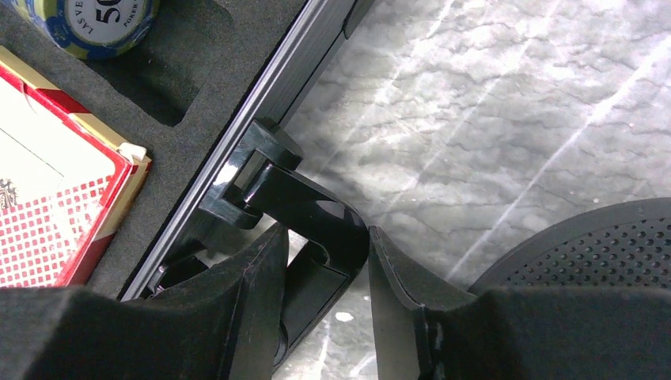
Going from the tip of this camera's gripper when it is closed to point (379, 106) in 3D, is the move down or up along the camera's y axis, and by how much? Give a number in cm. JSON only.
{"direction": "up", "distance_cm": 5.4}

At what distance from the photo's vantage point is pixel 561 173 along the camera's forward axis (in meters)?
0.144

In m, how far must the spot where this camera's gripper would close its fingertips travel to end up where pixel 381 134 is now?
0.048

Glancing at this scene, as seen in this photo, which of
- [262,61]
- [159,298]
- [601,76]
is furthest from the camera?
[601,76]

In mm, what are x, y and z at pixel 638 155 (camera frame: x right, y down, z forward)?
(121, -13, 138)

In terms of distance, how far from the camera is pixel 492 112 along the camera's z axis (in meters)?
0.144

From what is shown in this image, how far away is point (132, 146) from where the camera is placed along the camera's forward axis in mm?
108

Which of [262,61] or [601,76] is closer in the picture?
[262,61]

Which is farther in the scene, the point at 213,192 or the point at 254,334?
the point at 213,192

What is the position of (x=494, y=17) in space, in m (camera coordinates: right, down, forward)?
(0.062, -0.069, 0.138)

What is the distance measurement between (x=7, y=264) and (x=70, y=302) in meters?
0.125

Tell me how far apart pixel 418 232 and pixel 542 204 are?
2.13 inches

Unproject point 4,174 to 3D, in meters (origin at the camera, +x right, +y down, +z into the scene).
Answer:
(-0.111, -0.005, 0.112)

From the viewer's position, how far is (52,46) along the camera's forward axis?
0.111 metres

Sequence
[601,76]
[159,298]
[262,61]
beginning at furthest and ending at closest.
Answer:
[601,76] → [262,61] → [159,298]

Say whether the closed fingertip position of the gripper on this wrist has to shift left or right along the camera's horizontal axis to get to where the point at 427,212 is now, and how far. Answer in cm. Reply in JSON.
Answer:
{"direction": "right", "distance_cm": 4.4}

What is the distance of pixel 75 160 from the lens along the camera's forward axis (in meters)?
0.108

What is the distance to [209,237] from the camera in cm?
16.0

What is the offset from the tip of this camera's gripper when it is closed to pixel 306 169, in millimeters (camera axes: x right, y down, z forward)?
(-11, -28, 11)

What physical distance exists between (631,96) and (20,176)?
0.737 ft

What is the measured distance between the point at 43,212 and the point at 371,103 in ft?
0.416

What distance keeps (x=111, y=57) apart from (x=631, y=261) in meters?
0.220

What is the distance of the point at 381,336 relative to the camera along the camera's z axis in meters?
0.092

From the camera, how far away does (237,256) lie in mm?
104

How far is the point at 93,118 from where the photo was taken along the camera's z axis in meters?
0.111

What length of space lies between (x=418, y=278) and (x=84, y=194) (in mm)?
107

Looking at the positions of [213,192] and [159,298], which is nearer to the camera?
[159,298]
